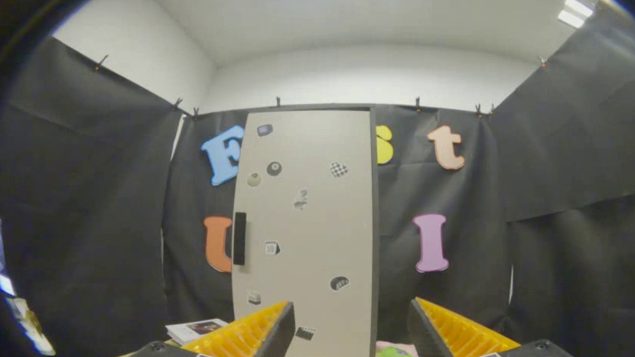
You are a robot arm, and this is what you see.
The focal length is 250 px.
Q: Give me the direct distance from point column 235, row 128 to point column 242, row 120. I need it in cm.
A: approx. 7.6 cm
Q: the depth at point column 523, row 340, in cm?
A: approx. 60.4 cm
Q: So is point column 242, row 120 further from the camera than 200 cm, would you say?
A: no
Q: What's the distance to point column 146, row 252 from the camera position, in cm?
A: approx. 102.2 cm
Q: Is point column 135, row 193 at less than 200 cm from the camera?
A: yes
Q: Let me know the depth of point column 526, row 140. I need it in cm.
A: approx. 87.8 cm
